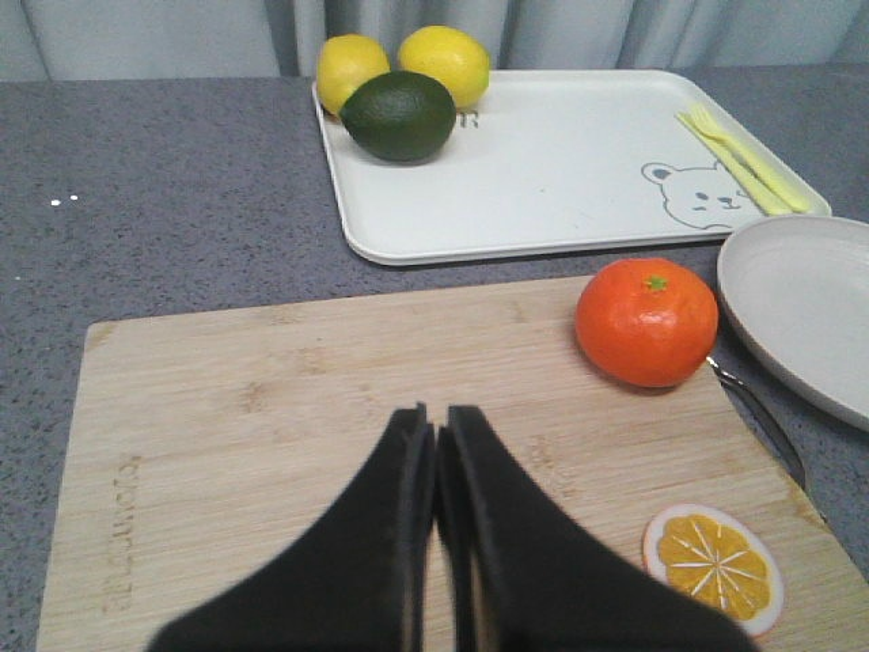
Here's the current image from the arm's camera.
- Could you tell me how far to the left or right the orange @ (x=646, y=313) is from the fingers?
- Right: 0.108 m.
- Which way is the plate @ (x=794, y=270) from the fingertips, left or right, and how far?
- Right: 0.256 m.
- Moving forward 0.2 m along where it's aimed, does the hand stay short of the plate @ (x=794, y=270)?
- Yes.
